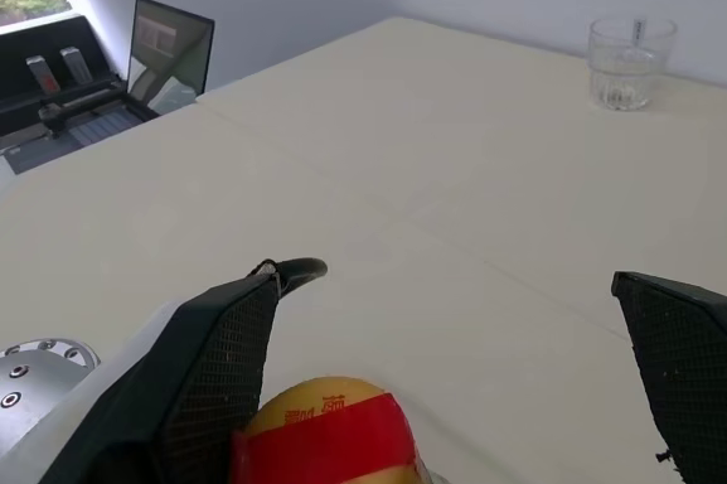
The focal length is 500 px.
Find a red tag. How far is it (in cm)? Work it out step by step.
Position in the image: (334, 448)
Endpoints: (231, 473), (408, 427)
Size in pixels = sqrt((408 - 231)^2 + (473 - 427)^2) = 183 px
Actual size ≈ 2.8 cm
Depth = focal length * actual size / size in pixels = 500 * 2.8 / 183 = 7.7 cm
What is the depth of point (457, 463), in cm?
25.0
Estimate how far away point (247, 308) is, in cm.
8.3
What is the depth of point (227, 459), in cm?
7.1
